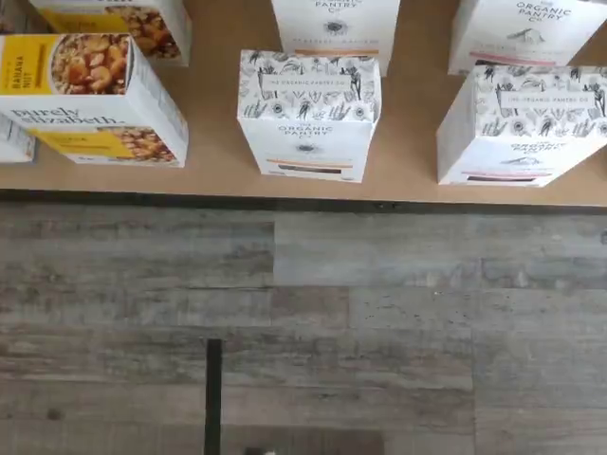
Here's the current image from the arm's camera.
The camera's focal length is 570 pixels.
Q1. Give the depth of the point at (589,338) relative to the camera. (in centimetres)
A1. approx. 69.8 centimetres

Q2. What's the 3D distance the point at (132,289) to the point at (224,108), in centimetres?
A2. approx. 25.7 centimetres

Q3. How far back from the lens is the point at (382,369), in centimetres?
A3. approx. 70.2 centimetres

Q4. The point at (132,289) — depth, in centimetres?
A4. approx. 73.1 centimetres

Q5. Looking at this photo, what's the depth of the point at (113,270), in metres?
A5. approx. 0.736 metres

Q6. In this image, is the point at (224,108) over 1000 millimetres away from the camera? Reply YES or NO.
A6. NO

